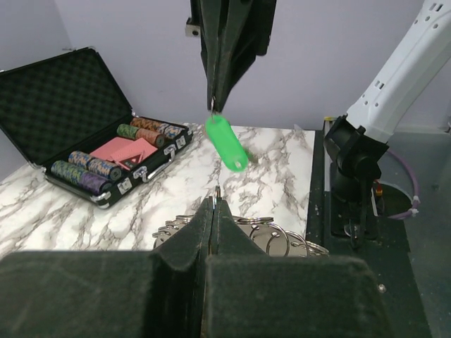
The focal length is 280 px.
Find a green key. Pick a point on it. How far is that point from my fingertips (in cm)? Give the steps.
Where the fingertips would meet: pixel (215, 207), depth ≈ 14.9 cm
Green key: pixel (230, 151), depth ≈ 21.7 cm
Forward = object depth - fingertip depth = 21.7 - 14.9 = 6.8 cm
Right of the fingertips ≈ 0.9 cm
Down from the fingertips ≈ -3.5 cm
Straight-line distance = sqrt(forward^2 + right^2 + down^2) = sqrt(6.8^2 + 0.9^2 + (-3.5)^2) = 7.7 cm
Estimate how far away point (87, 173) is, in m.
0.567
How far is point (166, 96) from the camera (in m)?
0.837
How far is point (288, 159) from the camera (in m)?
0.627
